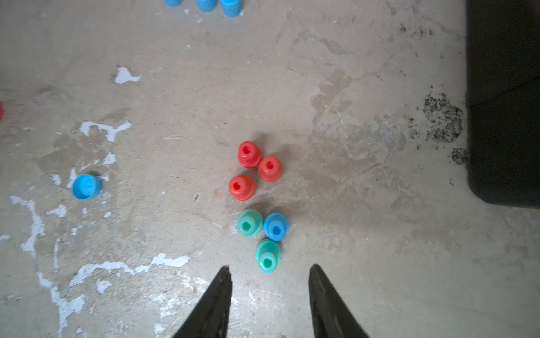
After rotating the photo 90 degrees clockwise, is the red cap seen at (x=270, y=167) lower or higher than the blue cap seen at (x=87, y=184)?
lower
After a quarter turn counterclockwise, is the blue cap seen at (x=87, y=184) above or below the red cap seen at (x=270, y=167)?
below
